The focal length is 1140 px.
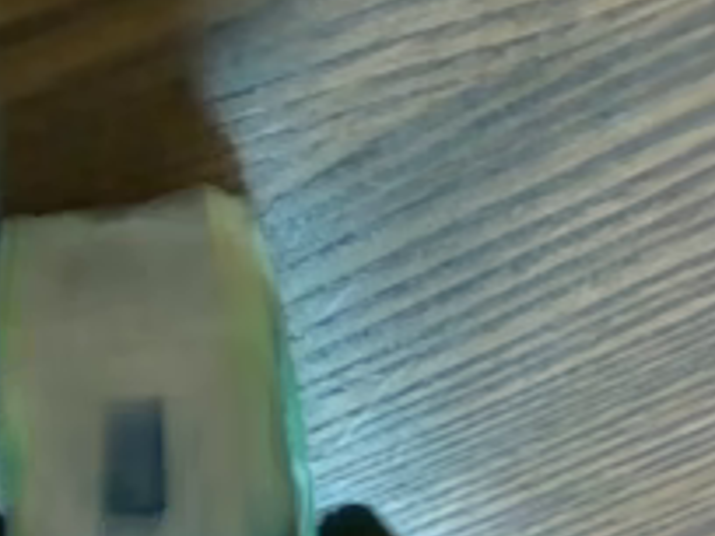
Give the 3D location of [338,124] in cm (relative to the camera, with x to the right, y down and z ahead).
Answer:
(-0.2, -1.6, 12.7)

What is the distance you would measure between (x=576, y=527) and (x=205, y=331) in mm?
92

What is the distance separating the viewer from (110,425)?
98mm

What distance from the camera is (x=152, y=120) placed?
0.121 meters

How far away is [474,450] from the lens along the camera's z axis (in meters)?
0.164

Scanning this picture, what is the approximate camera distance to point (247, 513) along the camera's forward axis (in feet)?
0.316

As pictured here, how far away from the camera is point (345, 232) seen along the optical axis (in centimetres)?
13.7

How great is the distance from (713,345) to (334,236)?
59 mm

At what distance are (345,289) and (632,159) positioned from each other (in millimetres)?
38

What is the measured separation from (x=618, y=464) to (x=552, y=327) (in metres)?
0.030

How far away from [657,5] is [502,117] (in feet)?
0.068

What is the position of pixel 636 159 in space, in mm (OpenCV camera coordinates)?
(33, -13, 142)

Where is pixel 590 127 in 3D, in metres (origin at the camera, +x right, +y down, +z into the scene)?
(0.027, -0.017, 0.137)

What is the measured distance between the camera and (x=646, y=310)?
157 mm

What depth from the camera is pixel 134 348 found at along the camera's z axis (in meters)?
0.103

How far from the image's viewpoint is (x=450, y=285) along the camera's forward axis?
0.146 metres

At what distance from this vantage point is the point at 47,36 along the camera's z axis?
0.366 feet

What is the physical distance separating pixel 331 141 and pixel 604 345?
5.2 cm
